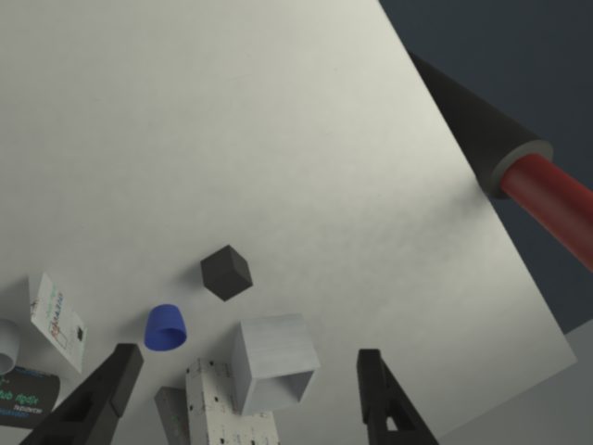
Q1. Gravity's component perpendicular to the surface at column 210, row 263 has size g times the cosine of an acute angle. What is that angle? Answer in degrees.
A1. About 90°

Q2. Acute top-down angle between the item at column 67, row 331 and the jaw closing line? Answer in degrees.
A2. About 88°

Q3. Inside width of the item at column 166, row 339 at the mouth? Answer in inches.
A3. About 1.8 in

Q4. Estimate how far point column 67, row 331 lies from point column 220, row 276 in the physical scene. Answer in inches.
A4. About 6.9 in

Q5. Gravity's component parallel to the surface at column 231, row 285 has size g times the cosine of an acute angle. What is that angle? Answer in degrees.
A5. About 90°

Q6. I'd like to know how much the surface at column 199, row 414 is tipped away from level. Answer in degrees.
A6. About 90°

